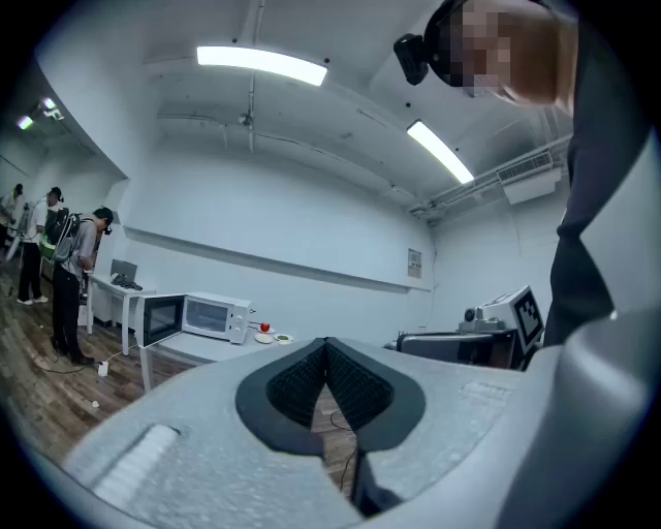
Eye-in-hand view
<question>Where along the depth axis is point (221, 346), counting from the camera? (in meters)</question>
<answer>Roughly 0.764 m</answer>
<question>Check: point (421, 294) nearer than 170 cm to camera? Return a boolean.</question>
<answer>False</answer>
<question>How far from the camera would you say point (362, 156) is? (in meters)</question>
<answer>Roughly 2.193 m</answer>
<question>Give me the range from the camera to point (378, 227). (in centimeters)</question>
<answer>Roughly 267.8 cm</answer>
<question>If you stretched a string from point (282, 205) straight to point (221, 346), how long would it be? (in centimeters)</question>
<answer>Roughly 189.9 cm</answer>
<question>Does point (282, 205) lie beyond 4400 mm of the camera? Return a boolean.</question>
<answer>False</answer>
